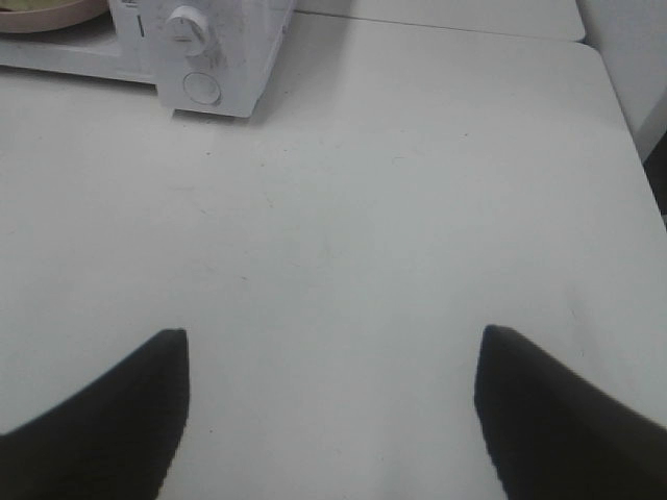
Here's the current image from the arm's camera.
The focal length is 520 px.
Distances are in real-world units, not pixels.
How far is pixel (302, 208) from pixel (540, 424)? ~0.391 m
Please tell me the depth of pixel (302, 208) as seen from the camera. ~0.473 m
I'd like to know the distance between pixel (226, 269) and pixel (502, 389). ~0.345 m
